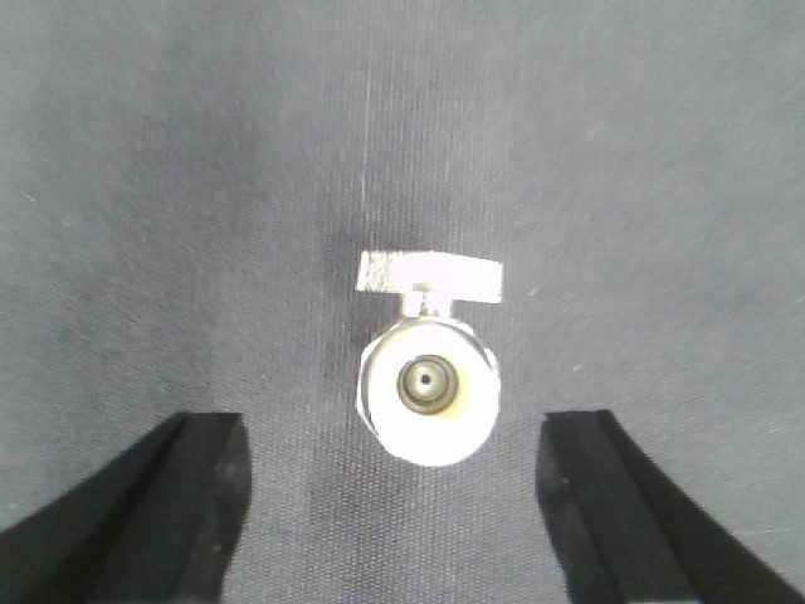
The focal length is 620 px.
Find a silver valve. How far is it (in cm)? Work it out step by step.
Position in the image: (428, 397)
Opposite edges: (362, 358), (495, 359)
Span in the image = √((495 − 362)² + (359 − 358)²) = 133 px
True span ≈ 4.0 cm
Depth = focal length × true span / span in the image = 620 × 4.0 / 133 = 18.6 cm
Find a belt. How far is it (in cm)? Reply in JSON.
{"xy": [152, 189], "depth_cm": 26.8}
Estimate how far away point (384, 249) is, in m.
0.27
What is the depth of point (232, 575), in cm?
25.5
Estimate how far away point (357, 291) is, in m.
0.27
